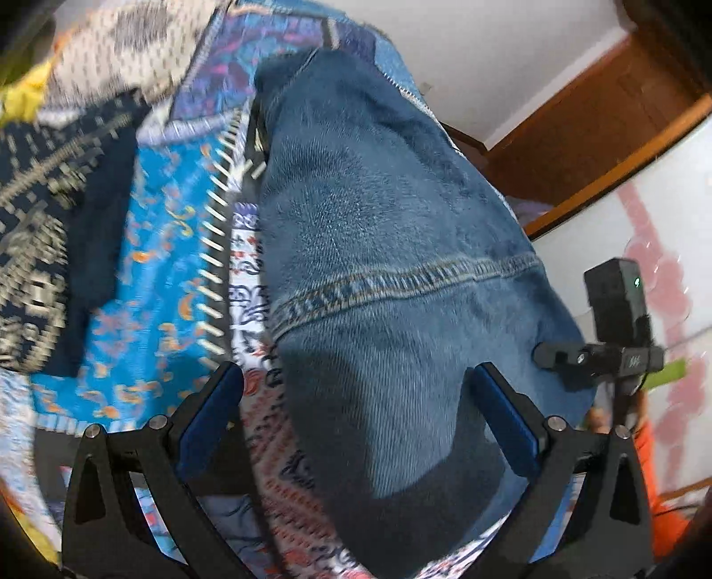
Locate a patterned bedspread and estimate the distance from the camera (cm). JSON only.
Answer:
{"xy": [164, 249], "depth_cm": 12.5}

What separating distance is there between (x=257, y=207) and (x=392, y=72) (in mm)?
511

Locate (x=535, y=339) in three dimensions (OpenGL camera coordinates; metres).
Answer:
(0.131, -0.039, -0.167)

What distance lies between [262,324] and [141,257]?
8.3 cm

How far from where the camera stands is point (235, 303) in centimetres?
13.7

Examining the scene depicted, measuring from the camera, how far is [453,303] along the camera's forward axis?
0.387ft

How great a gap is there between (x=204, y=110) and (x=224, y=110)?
0.026 m

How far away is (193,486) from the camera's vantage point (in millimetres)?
90

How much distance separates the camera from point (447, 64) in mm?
1145

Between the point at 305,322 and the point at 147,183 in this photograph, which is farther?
the point at 147,183

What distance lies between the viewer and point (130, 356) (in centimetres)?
10.1

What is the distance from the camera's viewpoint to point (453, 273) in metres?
0.123

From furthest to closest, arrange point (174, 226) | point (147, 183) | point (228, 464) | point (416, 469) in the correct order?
point (147, 183)
point (174, 226)
point (228, 464)
point (416, 469)

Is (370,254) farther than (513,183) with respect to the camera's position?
No

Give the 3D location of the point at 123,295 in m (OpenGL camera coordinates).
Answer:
(-0.126, -0.005, -0.107)

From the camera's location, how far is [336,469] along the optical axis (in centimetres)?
8.7

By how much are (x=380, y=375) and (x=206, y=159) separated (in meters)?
0.162

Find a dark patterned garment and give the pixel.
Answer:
[53, 209]

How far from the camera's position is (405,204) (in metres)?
0.125
